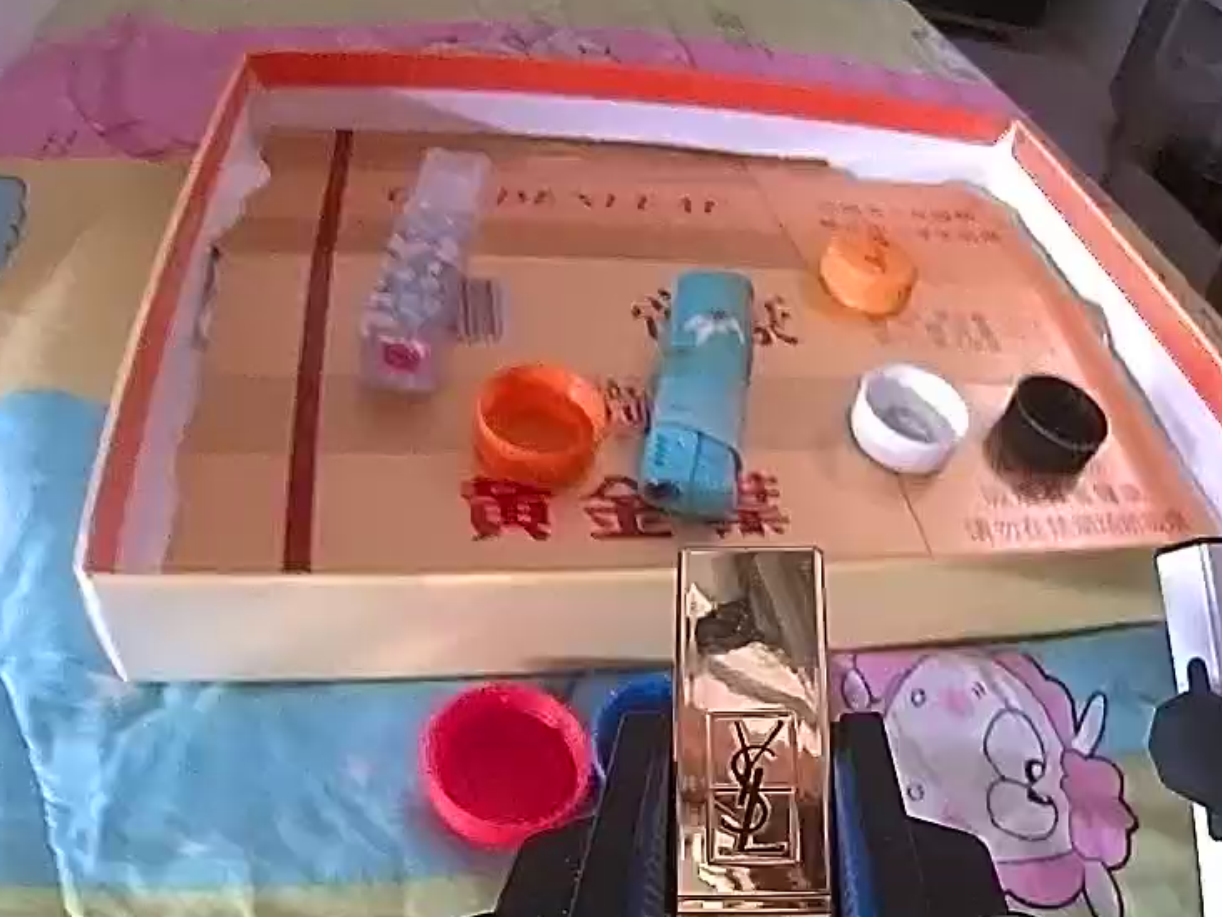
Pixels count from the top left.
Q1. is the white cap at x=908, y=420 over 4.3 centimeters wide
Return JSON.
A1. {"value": false}

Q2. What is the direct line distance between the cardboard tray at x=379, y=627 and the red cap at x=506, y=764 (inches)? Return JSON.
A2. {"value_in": 1.3}

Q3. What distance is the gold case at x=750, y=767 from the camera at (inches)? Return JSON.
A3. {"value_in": 4.2}

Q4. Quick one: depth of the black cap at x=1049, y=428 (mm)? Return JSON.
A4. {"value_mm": 295}

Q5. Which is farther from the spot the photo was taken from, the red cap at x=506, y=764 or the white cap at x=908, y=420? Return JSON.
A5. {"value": "white cap"}

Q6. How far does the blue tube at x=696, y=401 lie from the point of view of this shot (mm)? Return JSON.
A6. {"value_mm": 249}

